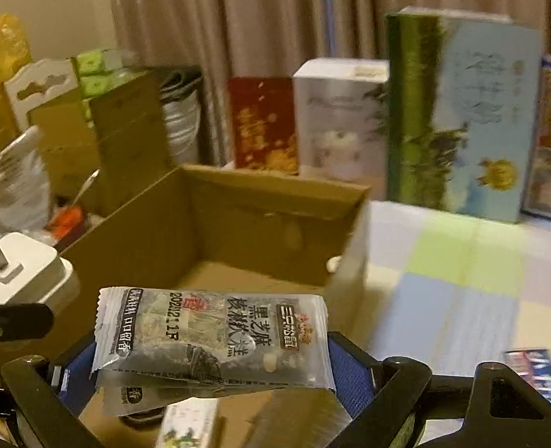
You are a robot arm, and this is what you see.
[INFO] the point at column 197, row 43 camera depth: 1618mm
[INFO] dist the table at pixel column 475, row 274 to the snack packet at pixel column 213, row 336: 439mm
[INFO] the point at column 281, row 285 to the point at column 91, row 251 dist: 215mm
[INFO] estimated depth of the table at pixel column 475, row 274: 476mm
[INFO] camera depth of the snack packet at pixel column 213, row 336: 123mm
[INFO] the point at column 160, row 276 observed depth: 462mm
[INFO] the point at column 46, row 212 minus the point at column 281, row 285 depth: 624mm
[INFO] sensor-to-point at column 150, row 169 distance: 1437mm
